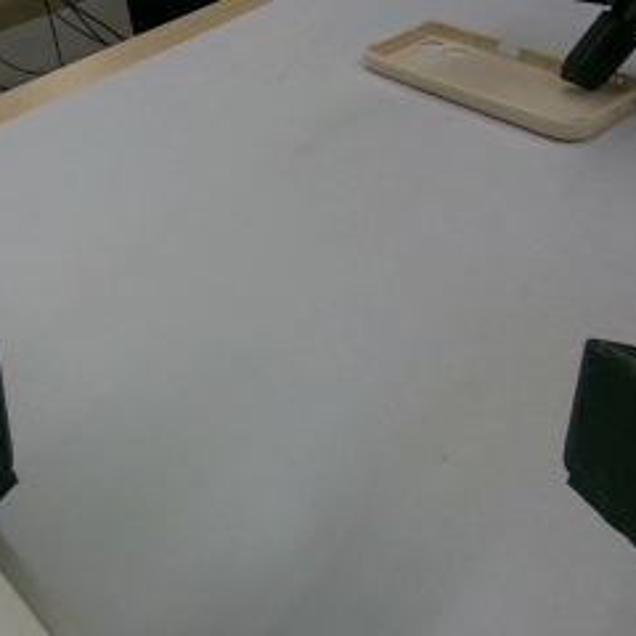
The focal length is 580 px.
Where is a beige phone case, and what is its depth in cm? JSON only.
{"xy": [441, 59], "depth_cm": 41.4}
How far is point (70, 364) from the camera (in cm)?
23.7
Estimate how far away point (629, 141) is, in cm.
32.9
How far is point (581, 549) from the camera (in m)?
0.171
